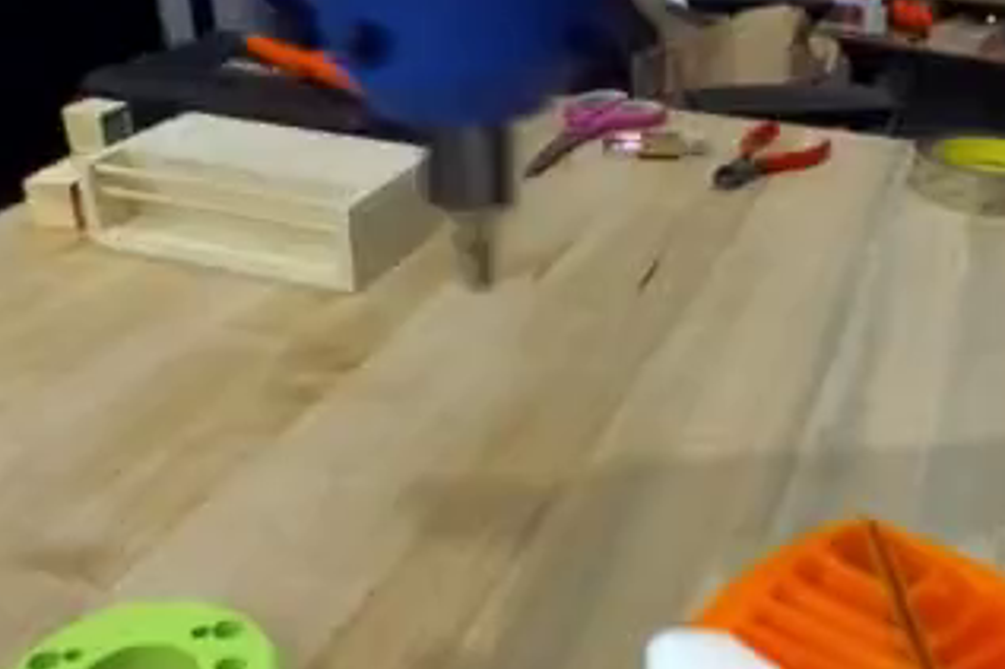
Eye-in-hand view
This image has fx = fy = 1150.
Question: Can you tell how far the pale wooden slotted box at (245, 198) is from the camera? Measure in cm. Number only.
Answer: 67.0

